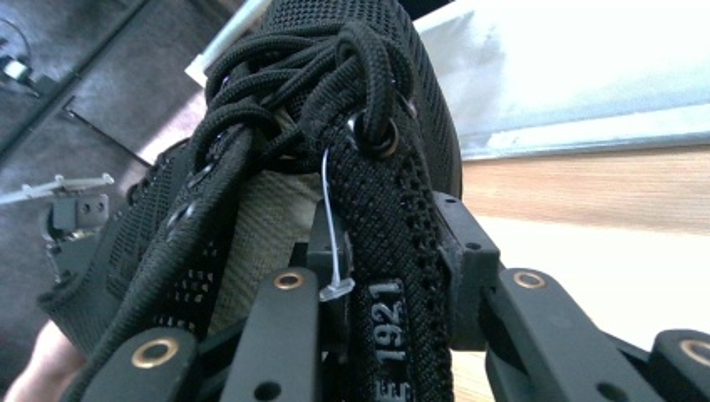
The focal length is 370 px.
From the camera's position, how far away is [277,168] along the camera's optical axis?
0.11 m

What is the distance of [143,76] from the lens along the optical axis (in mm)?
1175

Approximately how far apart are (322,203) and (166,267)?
0.04m

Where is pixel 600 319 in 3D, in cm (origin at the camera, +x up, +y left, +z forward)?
(-5.9, -12.3, 18.0)

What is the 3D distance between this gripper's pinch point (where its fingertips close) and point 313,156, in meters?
0.03

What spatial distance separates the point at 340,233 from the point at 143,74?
1352 millimetres

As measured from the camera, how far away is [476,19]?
0.43 meters

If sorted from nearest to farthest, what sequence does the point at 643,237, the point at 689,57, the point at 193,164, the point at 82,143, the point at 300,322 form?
1. the point at 300,322
2. the point at 193,164
3. the point at 643,237
4. the point at 689,57
5. the point at 82,143

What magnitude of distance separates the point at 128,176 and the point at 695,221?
4.507 ft

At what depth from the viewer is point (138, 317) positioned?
7.6 centimetres

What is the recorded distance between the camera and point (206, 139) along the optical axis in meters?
0.10

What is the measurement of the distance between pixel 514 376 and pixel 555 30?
0.35 m

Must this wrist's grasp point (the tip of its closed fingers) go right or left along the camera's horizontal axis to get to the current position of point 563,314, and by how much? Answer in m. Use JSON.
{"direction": "right", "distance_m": 0.028}

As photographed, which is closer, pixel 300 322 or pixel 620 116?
pixel 300 322

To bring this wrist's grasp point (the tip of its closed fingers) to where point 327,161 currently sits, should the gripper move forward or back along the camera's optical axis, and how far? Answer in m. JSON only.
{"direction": "back", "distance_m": 0.026}

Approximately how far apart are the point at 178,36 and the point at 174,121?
0.28 m

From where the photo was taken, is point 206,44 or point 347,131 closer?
point 347,131

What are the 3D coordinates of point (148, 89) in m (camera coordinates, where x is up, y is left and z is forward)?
(0.365, 0.678, 1.190)

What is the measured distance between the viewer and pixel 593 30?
29.2 centimetres

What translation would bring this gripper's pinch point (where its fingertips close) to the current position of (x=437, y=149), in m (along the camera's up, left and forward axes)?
(0.028, -0.026, 0.039)

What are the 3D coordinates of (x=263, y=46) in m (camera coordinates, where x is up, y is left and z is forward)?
(0.049, 0.029, 0.115)

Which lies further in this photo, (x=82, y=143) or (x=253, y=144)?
(x=82, y=143)

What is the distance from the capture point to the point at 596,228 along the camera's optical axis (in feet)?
0.68

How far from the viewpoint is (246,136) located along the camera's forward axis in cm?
10.2

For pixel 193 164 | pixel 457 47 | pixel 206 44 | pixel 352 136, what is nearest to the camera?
pixel 352 136

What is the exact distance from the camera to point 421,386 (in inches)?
3.00

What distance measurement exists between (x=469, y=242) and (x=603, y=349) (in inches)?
1.22
